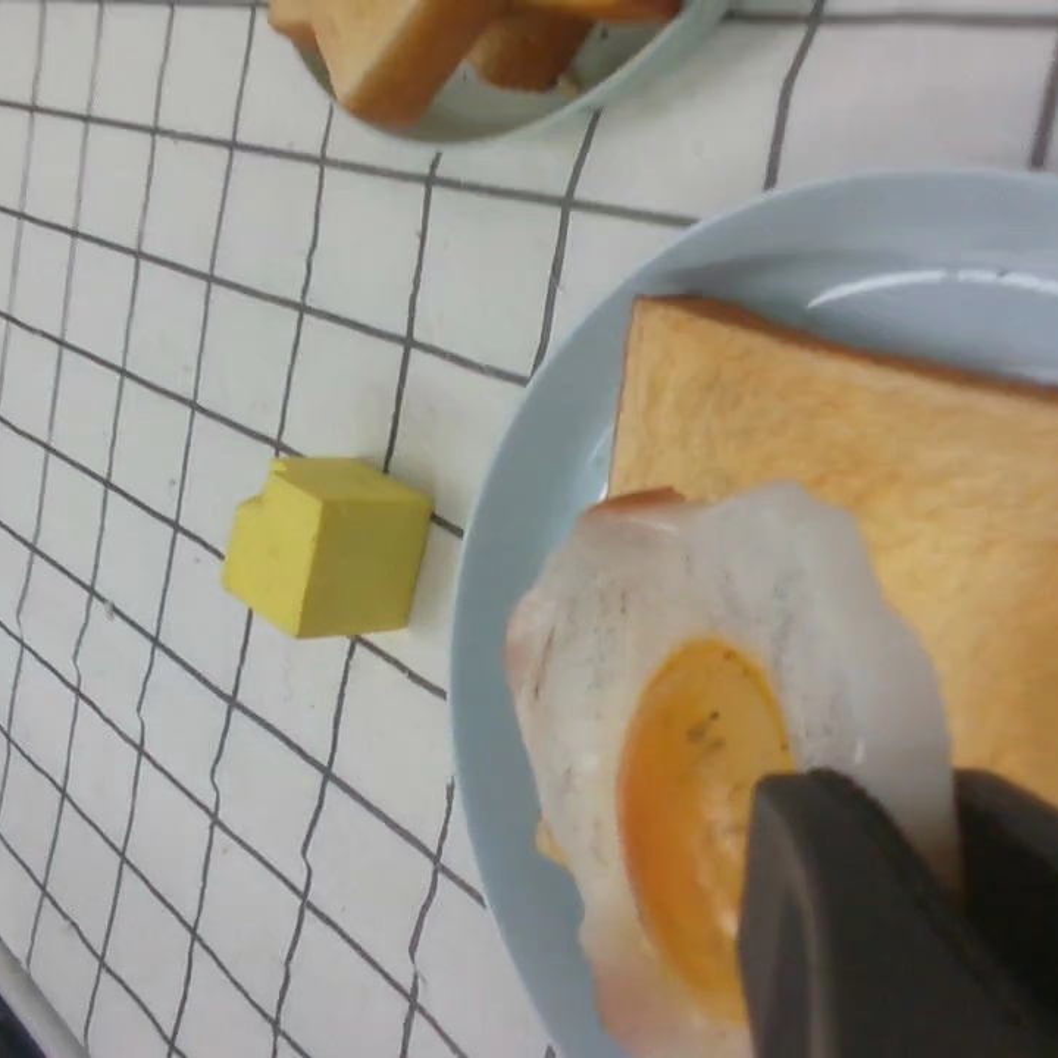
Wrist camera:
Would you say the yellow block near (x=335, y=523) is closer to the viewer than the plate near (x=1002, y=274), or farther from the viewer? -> farther
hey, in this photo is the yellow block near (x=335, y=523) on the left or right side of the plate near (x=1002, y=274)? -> left
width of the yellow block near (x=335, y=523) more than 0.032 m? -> yes
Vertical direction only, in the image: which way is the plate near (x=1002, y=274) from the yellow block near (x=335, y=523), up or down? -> up
